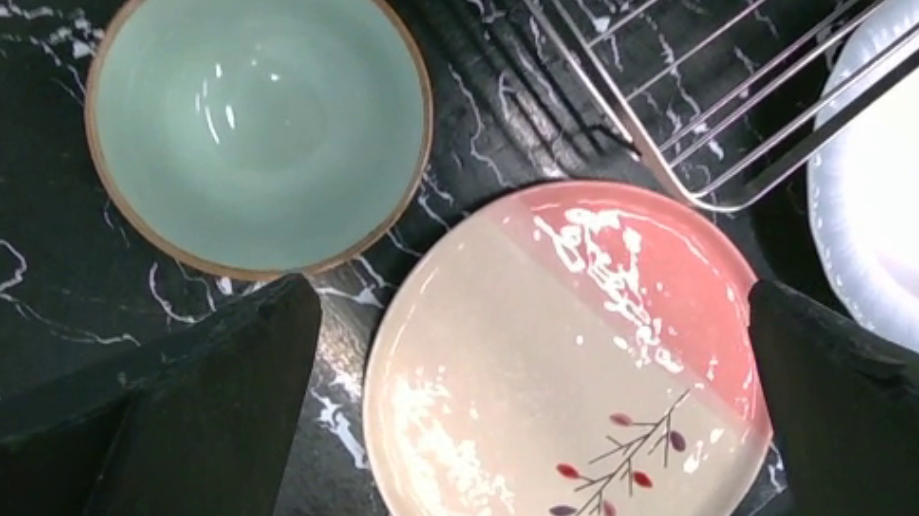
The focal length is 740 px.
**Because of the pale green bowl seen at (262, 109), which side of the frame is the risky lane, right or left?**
Left.

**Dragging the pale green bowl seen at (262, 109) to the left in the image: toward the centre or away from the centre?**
Away from the centre.

